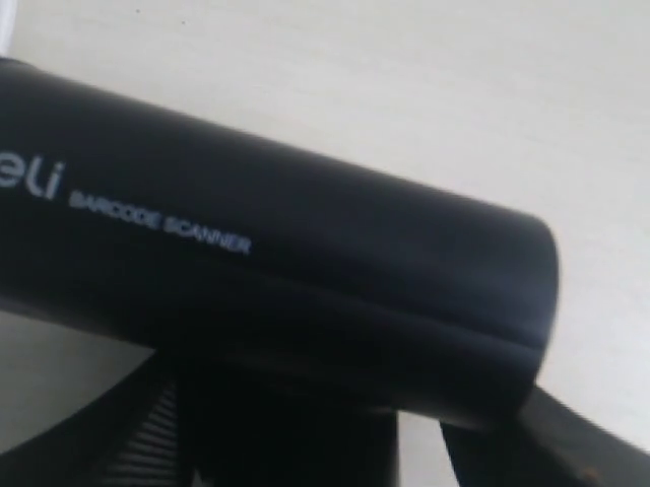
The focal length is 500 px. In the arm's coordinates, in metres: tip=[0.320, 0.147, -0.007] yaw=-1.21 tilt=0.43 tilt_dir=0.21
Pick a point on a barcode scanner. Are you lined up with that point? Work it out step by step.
Barcode scanner: pixel (275, 285)
Where the gripper would land: (323, 350)
Error right in the image: about -0.013 m
Error up in the image: about 0.022 m
Image right, in the arm's axes = (cos(yaw), sin(yaw)) = (cos(-1.21), sin(-1.21)) = (0.353, -0.936)
Image up, in the arm's axes = (-sin(yaw), cos(yaw)) = (0.936, 0.353)
Move = error right * image right + error up * image up = -0.013 * (0.353, -0.936) + 0.022 * (0.936, 0.353) = (0.016, 0.020) m
New position = tip + move = (0.320, 0.147) + (0.016, 0.020) = (0.336, 0.167) m
Length of the move = sqrt(0.016^2 + 0.020^2) = 0.026 m
Lined up (within 0.02 m)? 0.026 >= 0.02, so no
